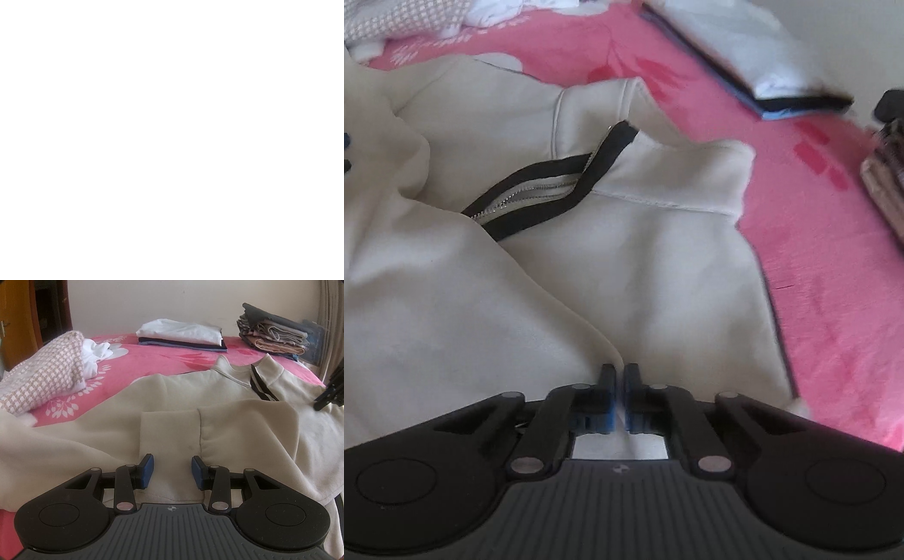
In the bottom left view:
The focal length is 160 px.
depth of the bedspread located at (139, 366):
13.8 inches
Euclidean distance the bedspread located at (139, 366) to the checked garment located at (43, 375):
8.4 inches
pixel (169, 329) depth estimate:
18.9 inches
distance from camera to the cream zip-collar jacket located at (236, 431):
6.6 inches
